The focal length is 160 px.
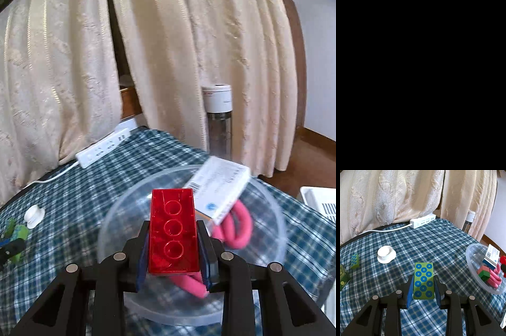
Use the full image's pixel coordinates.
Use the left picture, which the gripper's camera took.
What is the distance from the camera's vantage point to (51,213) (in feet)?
0.958

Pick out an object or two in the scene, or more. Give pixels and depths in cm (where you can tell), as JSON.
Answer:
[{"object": "clear plastic bowl", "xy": [278, 216]}, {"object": "red brick", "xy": [173, 231], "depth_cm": 10.5}]

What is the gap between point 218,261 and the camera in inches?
2.75

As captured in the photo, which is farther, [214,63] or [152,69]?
[214,63]

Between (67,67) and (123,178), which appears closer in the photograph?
(123,178)

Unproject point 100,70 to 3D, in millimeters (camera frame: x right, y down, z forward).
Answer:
(-179, -260, 350)

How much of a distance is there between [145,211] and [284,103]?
1.223 meters

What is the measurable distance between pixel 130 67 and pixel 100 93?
16.7 cm

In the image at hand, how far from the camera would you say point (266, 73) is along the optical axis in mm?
722

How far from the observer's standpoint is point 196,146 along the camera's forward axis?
23.33 inches

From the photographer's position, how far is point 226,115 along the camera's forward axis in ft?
1.878

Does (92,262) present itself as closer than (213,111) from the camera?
Yes

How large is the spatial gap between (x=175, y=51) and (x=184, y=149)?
31.9cm

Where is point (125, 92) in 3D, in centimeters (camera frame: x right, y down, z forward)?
(-15.4, -27.2, 53.2)

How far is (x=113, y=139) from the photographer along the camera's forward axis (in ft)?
1.564

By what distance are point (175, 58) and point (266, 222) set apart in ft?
1.614

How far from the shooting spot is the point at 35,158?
39.2cm

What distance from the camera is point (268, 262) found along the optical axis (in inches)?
5.34
